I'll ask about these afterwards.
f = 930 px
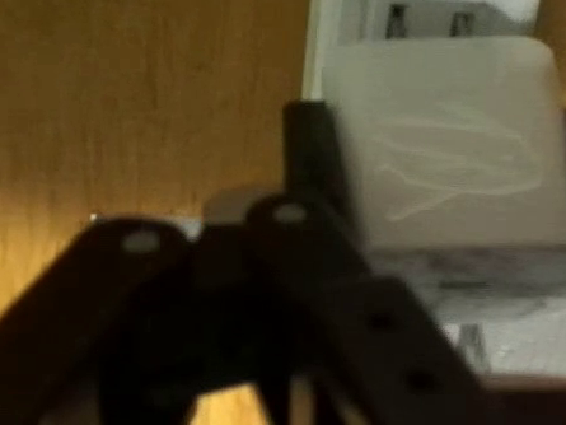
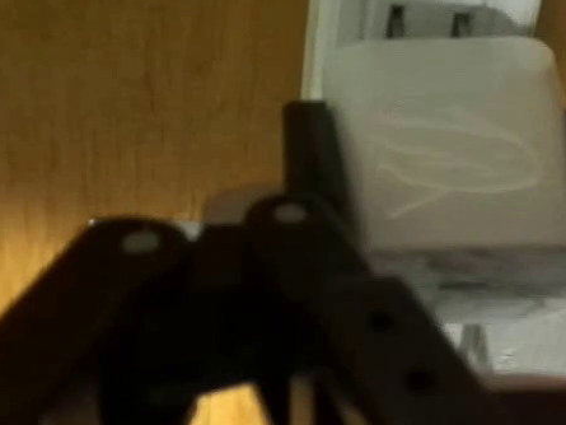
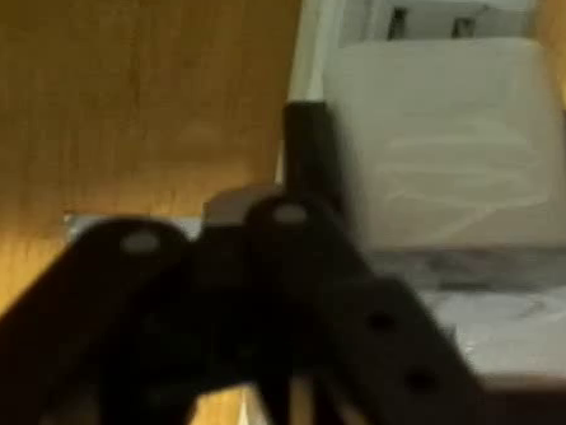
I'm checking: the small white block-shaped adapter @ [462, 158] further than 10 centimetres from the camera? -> Yep.
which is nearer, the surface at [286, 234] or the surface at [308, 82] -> The surface at [286, 234].
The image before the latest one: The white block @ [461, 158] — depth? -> 16.0 centimetres.
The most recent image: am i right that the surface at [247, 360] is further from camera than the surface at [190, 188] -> Nope.
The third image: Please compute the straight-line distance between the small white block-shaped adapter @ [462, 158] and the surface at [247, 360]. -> 5.3 centimetres.
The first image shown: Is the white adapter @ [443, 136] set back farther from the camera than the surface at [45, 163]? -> Nope.
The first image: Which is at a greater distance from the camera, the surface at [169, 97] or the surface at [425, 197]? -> The surface at [169, 97].
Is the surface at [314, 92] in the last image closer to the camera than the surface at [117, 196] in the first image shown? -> Yep.
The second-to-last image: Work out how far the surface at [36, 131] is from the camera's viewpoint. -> 21.8 centimetres.
